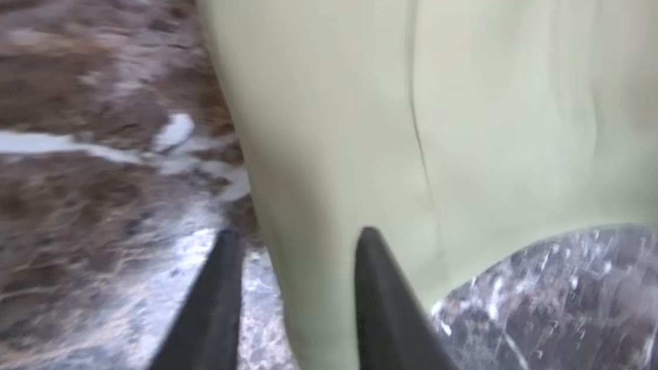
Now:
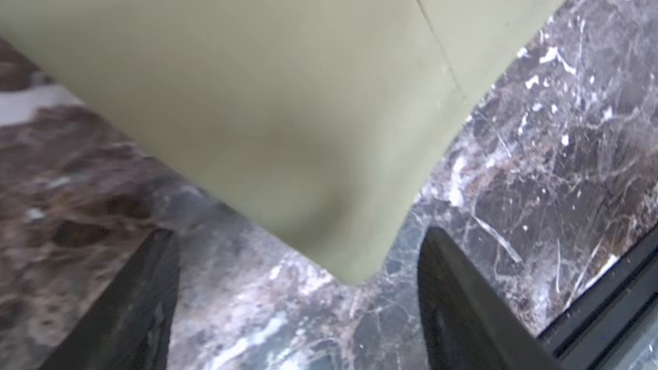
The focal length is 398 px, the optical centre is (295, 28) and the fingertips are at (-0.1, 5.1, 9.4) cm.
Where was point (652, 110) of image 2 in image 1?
[644, 269]
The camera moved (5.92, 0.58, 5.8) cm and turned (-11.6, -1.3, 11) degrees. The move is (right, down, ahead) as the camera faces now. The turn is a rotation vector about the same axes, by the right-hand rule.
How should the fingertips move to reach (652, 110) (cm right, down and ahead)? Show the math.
In image 1: (644, 269)
Lens distortion: small
With the camera's turn undone = (644, 269) rotated by (11.6, 1.3, -11) degrees = (662, 109)
Shift in x = 662 - 652 = 10 px
Pixels from centre = 662 - 295 = 367 px
Depth = (focal length × move right - pixels from centre × move ahead) / shift = (398 × 5.92 - 367 × 5.8) / 10 = (2356.16 - 2128.6) / 10 = 227.56 / 10 = 22.8 cm
Right of the camera ≈ 20.6 cm
Down from the camera ≈ 4.5 cm
Offset = (right, down, depth) - fingertips = (20.6, 4.5, 22.8) - (-0.1, 5.1, 9.4) = (20.7, -0.6, 13.4) cm
Is that point where the fingertips would close? no
